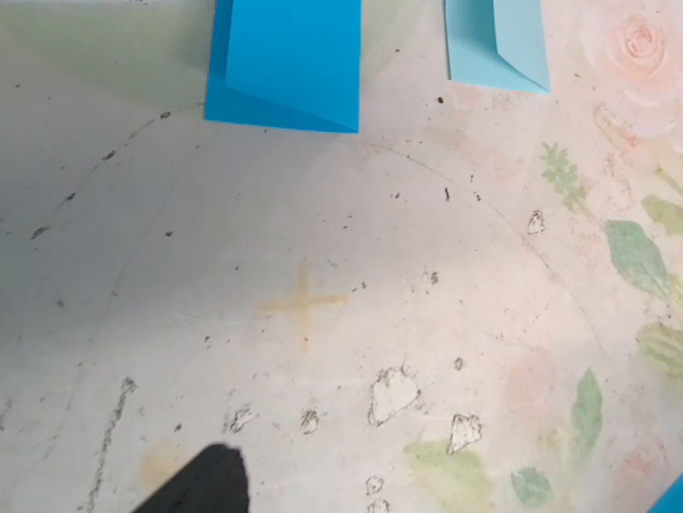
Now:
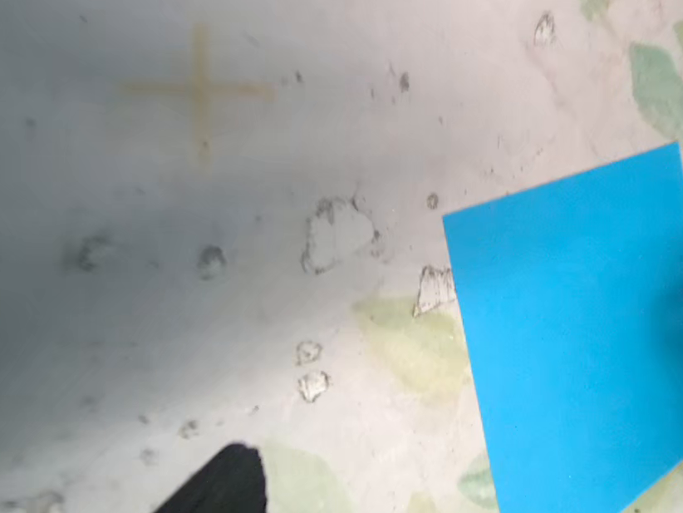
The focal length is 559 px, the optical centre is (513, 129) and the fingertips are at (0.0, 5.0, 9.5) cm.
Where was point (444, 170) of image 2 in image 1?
[466, 338]
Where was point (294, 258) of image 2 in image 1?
[363, 414]
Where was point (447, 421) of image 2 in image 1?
out of view
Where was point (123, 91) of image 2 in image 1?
[257, 310]
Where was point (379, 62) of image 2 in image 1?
[416, 267]
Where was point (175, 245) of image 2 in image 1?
[288, 411]
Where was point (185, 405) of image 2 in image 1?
out of view
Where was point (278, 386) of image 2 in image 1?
[354, 511]
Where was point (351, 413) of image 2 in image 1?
out of view
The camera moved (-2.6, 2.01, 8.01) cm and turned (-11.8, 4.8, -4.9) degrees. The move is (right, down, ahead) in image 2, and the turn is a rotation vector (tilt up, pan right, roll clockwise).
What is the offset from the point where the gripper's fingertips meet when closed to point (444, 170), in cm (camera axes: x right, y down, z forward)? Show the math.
Match in image 1: (466, 338)
Lens distortion: small, but non-square pixels can throw off triangulation
Depth ≈ 18.0 cm
Right of the camera = (x - centre x) · depth / focal length = (444 - 513) · 18.0 / 559 = -2.2 cm
Down from the camera = (y - centre y) · depth / focal length = (170 - 129) · 18.0 / 559 = 1.3 cm
From the fingertips = (right, down, depth) - fingertips = (-2.2, 1.3, 18.0) - (0.0, 5.0, 9.5) = (-2.2, -3.7, 8.5) cm
Between the fingers? no
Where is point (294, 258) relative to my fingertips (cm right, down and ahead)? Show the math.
Match in image 1: (363, 414)
Lens distortion: small, but non-square pixels can throw off triangulation
Depth ≈ 15.2 cm
Right of the camera ≈ -5.9 cm
Down from the camera ≈ 3.2 cm
From the fingertips = (right, down, depth) - fingertips = (-5.9, 3.2, 15.2) - (0.0, 5.0, 9.5) = (-5.9, -1.8, 5.7) cm
Between the fingers? no
